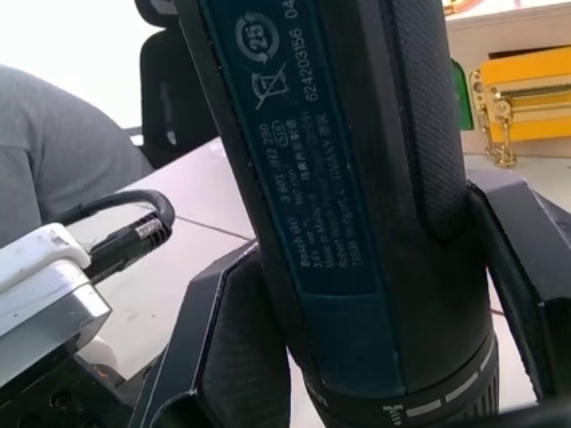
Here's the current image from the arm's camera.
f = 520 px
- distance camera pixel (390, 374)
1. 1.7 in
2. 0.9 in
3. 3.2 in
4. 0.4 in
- 3.
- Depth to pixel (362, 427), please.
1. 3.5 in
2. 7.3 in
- 1.
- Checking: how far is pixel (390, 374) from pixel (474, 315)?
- 0.7 in
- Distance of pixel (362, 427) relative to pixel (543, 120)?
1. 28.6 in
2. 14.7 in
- 2.
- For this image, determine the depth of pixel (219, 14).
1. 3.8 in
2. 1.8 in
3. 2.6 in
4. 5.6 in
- 3.
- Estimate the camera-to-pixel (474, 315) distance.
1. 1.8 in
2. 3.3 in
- 2.
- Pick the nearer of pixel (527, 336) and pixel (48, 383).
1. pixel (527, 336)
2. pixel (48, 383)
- 1.
